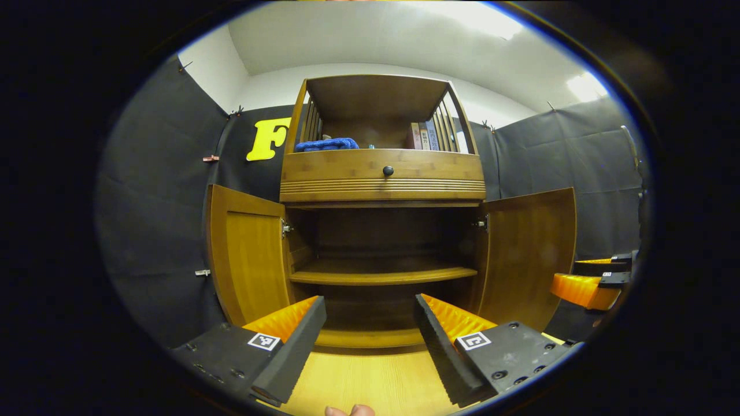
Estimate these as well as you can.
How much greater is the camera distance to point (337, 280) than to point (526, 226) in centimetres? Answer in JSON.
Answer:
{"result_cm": 16.5}
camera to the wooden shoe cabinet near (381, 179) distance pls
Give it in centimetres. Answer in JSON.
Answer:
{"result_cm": 46.0}
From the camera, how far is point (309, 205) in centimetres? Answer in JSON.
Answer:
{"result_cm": 46.4}
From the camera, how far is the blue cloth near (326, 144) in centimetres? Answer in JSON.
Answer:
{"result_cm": 52.3}
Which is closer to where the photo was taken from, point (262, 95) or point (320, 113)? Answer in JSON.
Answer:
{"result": "point (320, 113)"}
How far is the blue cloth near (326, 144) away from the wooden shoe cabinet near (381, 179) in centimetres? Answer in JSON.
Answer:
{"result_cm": 22.2}
